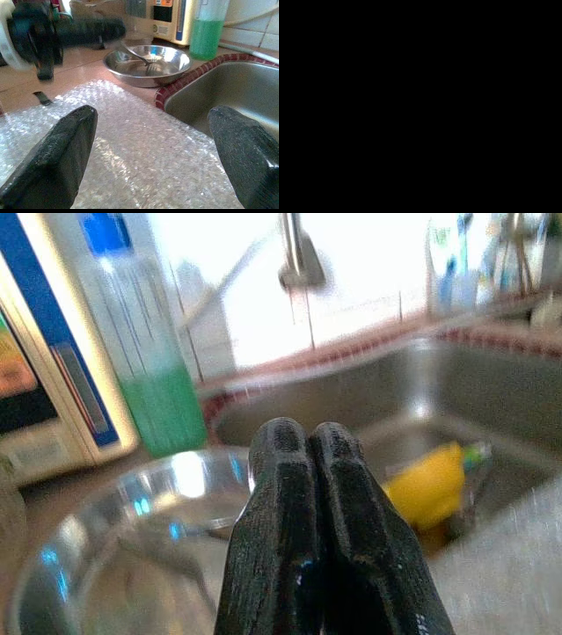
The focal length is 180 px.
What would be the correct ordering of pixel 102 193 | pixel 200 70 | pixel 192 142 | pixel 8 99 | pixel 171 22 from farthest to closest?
pixel 171 22, pixel 200 70, pixel 8 99, pixel 192 142, pixel 102 193

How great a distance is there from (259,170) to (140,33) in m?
0.44

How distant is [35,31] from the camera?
16.5 centimetres

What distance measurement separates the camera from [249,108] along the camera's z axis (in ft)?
1.43

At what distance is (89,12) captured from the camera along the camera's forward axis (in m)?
0.41

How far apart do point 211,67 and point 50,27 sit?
12.92 inches

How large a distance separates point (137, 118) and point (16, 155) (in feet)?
0.42

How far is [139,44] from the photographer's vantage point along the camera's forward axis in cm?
45.1

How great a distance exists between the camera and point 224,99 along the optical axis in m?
0.45

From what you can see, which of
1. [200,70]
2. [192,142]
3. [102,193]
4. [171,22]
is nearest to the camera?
[102,193]

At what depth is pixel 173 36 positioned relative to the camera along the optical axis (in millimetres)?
423

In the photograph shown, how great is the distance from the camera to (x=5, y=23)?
0.500 ft

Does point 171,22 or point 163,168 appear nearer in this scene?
point 163,168

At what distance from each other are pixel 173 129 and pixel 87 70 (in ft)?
0.79

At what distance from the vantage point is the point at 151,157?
161 millimetres

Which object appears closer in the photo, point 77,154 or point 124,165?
point 77,154

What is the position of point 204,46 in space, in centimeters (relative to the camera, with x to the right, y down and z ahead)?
(14.0, -12.0, 37.3)

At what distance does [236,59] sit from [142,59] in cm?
23.0

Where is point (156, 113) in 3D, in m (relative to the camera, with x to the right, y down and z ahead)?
(0.020, 0.013, 0.212)

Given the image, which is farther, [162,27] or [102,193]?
[162,27]

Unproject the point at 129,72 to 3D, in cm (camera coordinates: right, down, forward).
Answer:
(-2.1, -6.2, 35.0)

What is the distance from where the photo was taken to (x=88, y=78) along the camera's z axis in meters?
0.33

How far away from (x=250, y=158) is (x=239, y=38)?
517 mm
